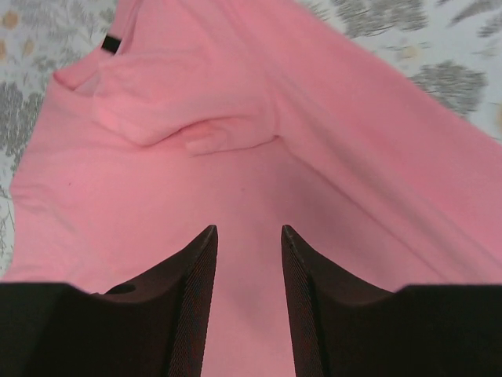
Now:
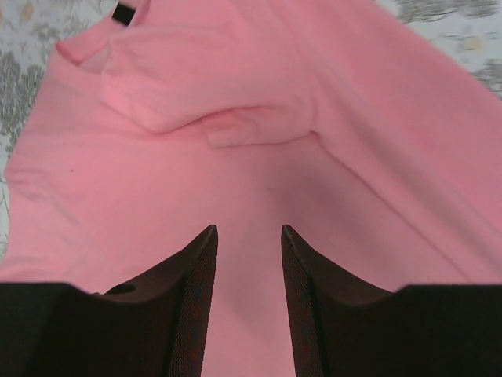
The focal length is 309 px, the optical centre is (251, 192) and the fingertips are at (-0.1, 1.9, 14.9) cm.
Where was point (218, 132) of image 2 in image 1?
[195, 141]
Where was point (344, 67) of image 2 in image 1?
[300, 78]
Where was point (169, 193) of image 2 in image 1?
[156, 199]
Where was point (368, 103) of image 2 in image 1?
[323, 108]
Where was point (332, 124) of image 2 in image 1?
[292, 128]
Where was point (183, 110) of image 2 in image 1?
[164, 124]
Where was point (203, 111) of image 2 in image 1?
[182, 123]
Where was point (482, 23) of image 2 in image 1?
[416, 35]
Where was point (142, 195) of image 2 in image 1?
[132, 202]
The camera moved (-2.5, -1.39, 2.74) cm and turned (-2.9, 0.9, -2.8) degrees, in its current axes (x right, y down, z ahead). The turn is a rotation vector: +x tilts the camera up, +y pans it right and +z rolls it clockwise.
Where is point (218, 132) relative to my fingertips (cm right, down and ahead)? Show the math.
In image 1: (195, 141)
Lens distortion: small
Without the rotation = (195, 141) rotated by (2.9, -0.9, 2.8) degrees = (192, 122)
Shift in x = 192 - 218 = -26 px
Pixels from centre = 192 - 251 = -59 px
Depth = (focal length × move right - pixels from centre × move ahead) / shift = (309 × (-2.5) - (-59) × 2.74) / (-26) = (-772.5 - (-161.66)) / (-26) = -610.84 / (-26) = 23.5 cm
Right of the camera = (x - centre x) × depth / focal length = (218 - 251) × 23.5 / 309 = -2.5 cm
Down from the camera = (y - centre y) × depth / focal length = (132 - 192) × 23.5 / 309 = -4.6 cm
From the fingertips = (right, down, depth) - fingertips = (-2.5, -4.6, 23.5) - (-0.1, 1.9, 14.9) = (-2.4, -6.5, 8.6) cm
Between the fingers? no
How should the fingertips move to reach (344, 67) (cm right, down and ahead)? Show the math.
In image 1: (300, 78)
Lens distortion: small
Without the rotation = (300, 78) rotated by (2.9, -0.9, 2.8) degrees = (302, 63)
Shift in x = 302 - 344 = -42 px
Pixels from centre = 302 - 251 = 51 px
Depth = (focal length × move right - pixels from centre × move ahead) / shift = (309 × (-2.5) - 51 × 2.74) / (-42) = (-772.5 - 139.74) / (-42) = -912.24 / (-42) = 21.7 cm
Right of the camera = (x - centre x) × depth / focal length = (344 - 251) × 21.7 / 309 = 6.5 cm
Down from the camera = (y - centre y) × depth / focal length = (67 - 192) × 21.7 / 309 = -8.8 cm
From the fingertips = (right, down, depth) - fingertips = (6.5, -8.8, 21.7) - (-0.1, 1.9, 14.9) = (6.6, -10.7, 6.8) cm
Between the fingers? no
